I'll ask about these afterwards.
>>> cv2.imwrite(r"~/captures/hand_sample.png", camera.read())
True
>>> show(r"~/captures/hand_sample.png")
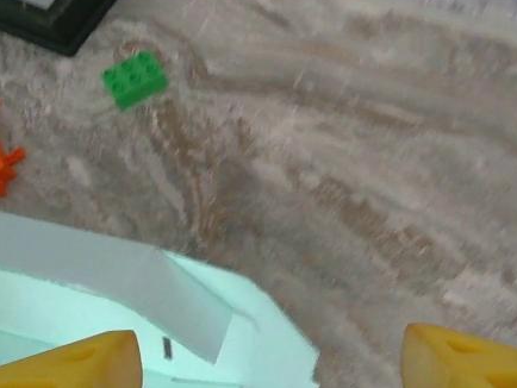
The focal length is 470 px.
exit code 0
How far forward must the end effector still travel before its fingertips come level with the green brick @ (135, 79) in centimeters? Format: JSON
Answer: {"answer_cm": 32.0}
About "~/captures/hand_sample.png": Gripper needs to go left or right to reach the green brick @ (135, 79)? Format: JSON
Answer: {"answer": "left"}
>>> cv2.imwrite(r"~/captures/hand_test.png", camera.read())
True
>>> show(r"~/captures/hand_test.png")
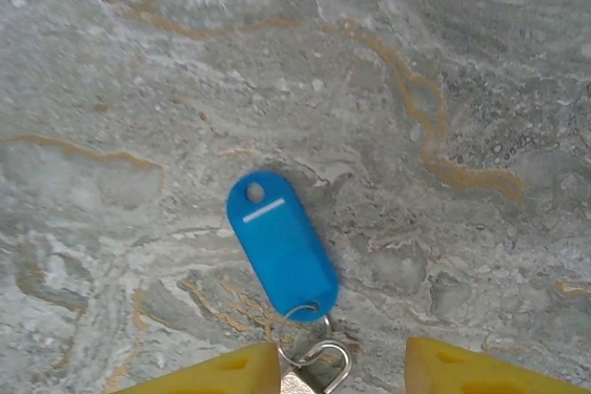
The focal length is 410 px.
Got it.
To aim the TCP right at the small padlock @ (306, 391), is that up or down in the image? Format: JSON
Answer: {"answer": "down"}
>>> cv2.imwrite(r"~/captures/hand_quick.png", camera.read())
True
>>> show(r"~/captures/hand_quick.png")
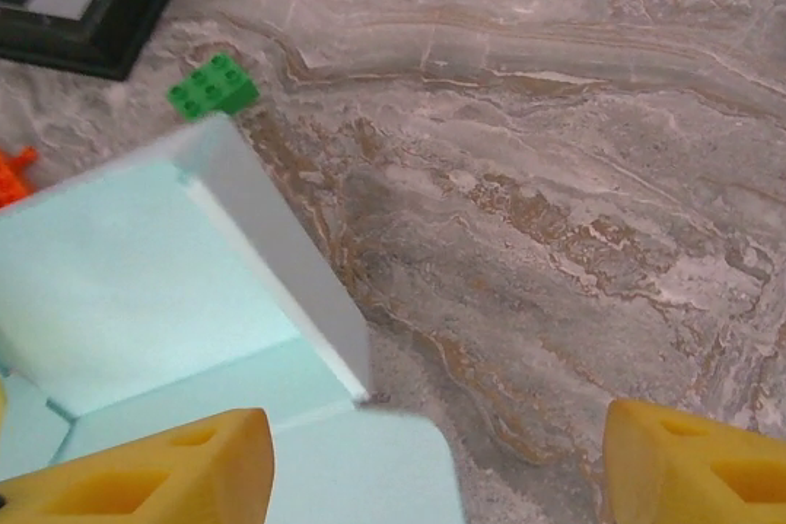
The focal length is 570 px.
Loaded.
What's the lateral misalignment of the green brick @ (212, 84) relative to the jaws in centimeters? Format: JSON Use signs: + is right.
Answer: {"right_cm": -14.0}
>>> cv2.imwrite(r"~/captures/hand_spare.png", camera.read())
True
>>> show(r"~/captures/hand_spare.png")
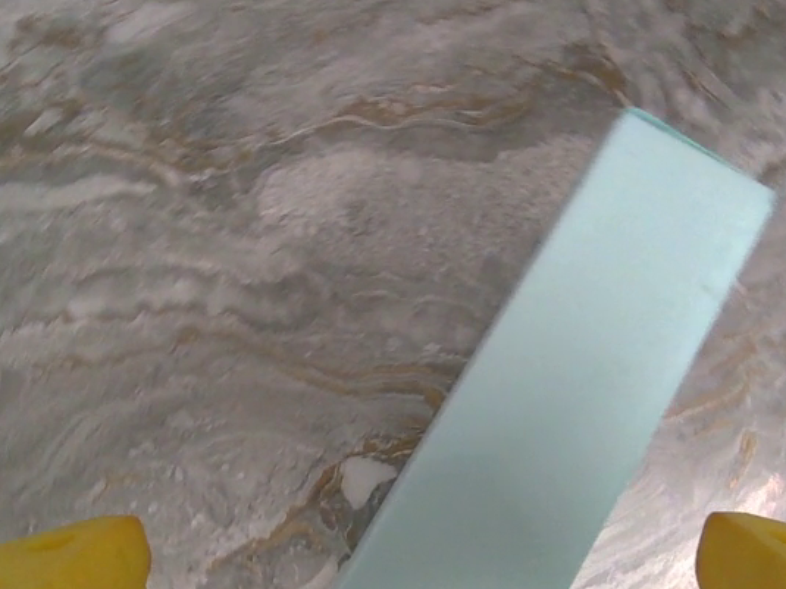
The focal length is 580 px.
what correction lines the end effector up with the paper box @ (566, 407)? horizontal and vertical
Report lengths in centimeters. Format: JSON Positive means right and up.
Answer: {"right_cm": 3.2, "up_cm": 0.1}
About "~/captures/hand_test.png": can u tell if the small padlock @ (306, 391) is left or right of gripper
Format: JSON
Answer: {"answer": "left"}
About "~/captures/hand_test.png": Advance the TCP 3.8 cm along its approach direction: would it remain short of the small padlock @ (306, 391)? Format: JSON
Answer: {"answer": false}
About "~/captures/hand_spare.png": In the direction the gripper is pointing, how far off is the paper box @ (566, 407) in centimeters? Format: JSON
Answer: {"answer_cm": 4.0}
